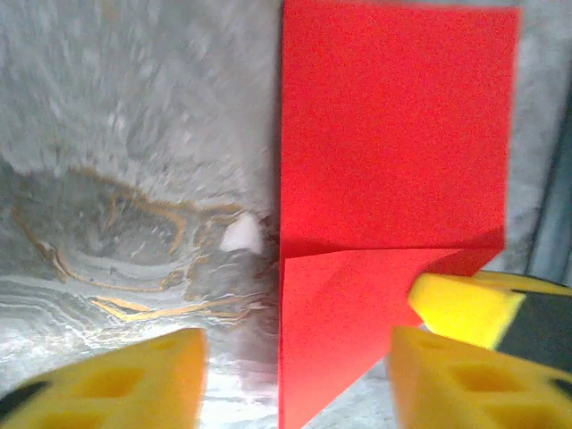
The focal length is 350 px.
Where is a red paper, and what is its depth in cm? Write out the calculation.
Location: (398, 93)
Edges: (282, 213), (503, 222)
Apparent size = √((503 − 282)² + (222 − 213)²) = 221 px
True size ≈ 10.6 cm
Depth = focal length × true size / apparent size = 350 × 10.6 / 221 = 16.8 cm
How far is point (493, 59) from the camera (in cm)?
16.2
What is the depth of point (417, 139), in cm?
15.7
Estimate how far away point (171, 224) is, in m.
0.127
